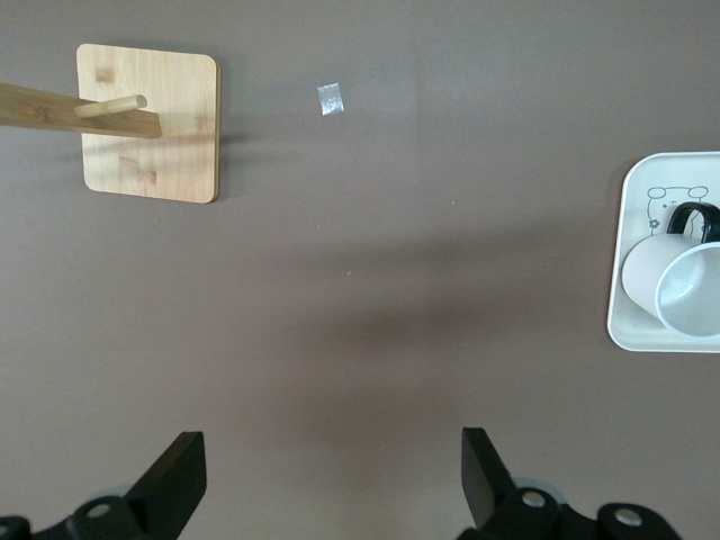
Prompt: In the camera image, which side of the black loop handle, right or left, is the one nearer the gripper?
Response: Left

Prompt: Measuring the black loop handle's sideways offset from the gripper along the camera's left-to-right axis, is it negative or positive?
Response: Positive

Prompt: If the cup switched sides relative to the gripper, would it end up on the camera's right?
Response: No

